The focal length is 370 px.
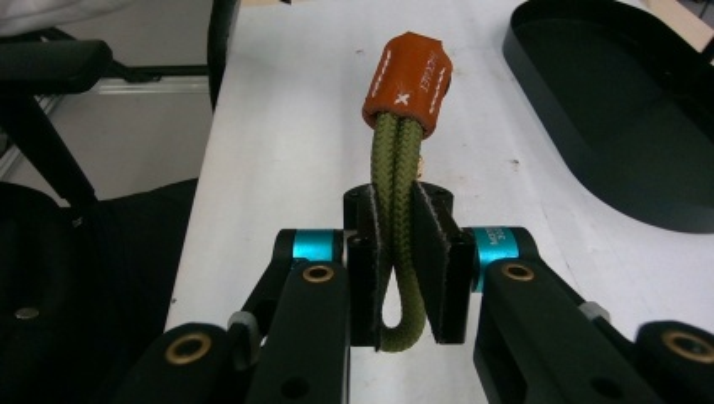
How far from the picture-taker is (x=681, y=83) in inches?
13.53

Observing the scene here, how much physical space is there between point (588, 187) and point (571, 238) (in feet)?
0.166

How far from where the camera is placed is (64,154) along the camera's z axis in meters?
0.539

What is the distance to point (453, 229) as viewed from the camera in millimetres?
73

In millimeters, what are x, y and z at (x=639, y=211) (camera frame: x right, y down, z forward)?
(200, 7, 257)

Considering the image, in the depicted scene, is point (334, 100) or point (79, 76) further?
point (79, 76)

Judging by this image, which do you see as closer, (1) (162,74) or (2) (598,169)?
(2) (598,169)

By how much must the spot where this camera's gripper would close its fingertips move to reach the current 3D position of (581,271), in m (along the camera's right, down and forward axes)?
(0.140, 0.040, 0.128)

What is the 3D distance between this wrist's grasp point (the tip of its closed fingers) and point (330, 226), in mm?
157

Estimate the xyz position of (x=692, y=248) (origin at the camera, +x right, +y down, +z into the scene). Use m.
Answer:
(0.231, 0.032, 0.249)

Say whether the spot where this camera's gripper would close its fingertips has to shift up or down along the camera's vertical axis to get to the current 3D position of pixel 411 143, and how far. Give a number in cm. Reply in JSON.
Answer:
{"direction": "up", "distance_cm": 2.1}

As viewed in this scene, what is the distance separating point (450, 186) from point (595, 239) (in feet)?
0.350

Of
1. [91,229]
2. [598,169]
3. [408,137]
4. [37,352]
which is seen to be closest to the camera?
[408,137]

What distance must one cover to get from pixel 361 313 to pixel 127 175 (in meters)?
1.397

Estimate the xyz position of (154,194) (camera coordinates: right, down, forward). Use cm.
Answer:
(-26.8, -0.9, 48.1)

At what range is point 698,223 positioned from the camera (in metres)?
0.243

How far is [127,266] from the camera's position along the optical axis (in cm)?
41.3

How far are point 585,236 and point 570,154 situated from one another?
0.234ft

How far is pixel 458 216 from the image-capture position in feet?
0.883

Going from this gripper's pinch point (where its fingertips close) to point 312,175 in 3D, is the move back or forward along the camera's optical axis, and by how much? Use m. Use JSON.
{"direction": "forward", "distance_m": 0.184}

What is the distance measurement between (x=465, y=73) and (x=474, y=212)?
178mm

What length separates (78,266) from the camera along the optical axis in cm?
36.9

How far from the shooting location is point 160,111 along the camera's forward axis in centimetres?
143.7

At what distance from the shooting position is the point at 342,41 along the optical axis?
1.375 ft

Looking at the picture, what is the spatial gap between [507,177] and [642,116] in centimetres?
15.5

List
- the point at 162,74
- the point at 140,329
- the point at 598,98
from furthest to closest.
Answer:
the point at 162,74 → the point at 140,329 → the point at 598,98
